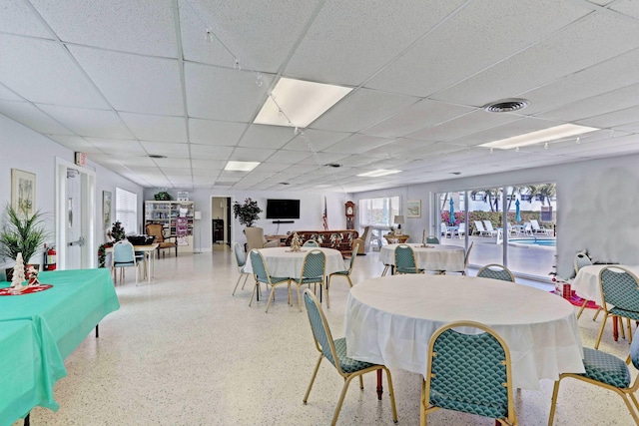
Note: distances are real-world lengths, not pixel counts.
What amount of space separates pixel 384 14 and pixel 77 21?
1.62 m

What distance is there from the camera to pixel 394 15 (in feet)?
5.68

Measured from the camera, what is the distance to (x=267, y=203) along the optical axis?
44.9ft

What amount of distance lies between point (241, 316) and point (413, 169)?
4.81 metres

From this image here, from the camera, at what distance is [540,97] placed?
2883 mm

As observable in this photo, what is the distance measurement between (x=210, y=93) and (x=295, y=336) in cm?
270

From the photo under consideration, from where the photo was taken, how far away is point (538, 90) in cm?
273

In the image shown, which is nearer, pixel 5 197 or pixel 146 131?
pixel 5 197

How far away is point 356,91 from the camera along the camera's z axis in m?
2.79

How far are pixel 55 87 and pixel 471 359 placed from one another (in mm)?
3540

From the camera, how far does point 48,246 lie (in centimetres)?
446

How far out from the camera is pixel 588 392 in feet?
8.65

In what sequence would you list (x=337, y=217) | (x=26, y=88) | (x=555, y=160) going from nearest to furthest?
(x=26, y=88)
(x=555, y=160)
(x=337, y=217)

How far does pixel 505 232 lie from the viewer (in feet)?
26.3

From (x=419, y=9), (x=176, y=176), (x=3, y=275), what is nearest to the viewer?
(x=419, y=9)

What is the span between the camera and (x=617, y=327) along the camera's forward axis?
3754mm

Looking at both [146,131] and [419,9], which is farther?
[146,131]

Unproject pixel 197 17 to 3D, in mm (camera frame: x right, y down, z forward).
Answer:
(-641, -1026, 1752)

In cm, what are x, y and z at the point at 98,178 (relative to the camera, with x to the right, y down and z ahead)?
(-439, -69, 663)

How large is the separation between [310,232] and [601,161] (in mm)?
7010

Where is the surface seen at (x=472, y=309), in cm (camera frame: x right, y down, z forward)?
(98, 62, 215)

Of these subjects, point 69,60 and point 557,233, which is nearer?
point 69,60

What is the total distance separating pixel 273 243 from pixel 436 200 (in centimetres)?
514
